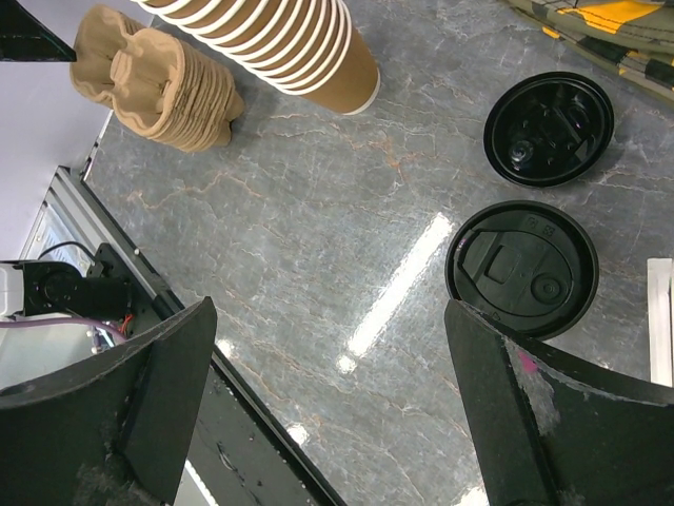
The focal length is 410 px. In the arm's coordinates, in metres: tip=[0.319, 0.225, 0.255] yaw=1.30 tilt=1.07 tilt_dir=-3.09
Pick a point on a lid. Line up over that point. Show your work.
Lid: pixel (549, 129)
Going straight down, the gripper lands at: (468, 305)
Gap right in the image ≈ 0.072 m
Gap up in the image ≈ 0.139 m
Image right, in the arm's axes = (cos(yaw), sin(yaw)) = (cos(1.30), sin(1.30)) = (0.267, 0.964)
Image up, in the arm's axes = (-sin(yaw), cos(yaw)) = (-0.964, 0.267)
Move = gap right · image right + gap up · image up = 0.072 · (0.267, 0.964) + 0.139 · (-0.964, 0.267) = (-0.115, 0.107) m
New position = tip + move = (0.319, 0.225) + (-0.115, 0.107) = (0.204, 0.332) m
Distance to move = √((-0.115)² + 0.107²) = 0.157 m
Lined up already (within 0.02 m)? 0.157 ≥ 0.02, so no
